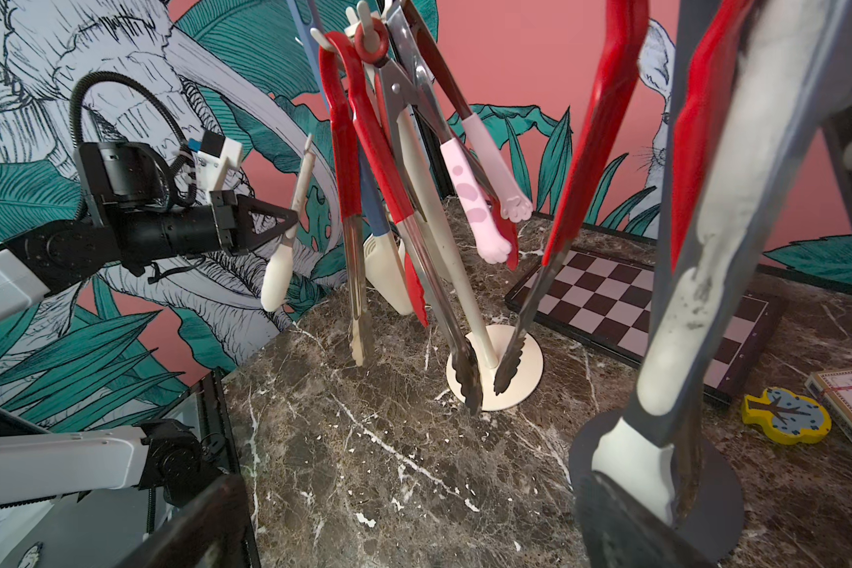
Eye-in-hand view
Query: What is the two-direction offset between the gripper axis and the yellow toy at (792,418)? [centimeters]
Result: right 36.2 centimeters, then down 14.3 centimeters
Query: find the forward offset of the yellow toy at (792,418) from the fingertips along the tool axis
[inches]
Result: approximately 6.8 inches
